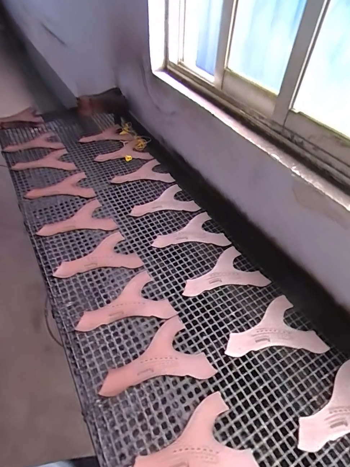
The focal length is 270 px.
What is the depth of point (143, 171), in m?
1.03
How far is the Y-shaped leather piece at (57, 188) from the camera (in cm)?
95.4
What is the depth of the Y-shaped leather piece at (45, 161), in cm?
105.2
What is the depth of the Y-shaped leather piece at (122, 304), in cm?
69.0
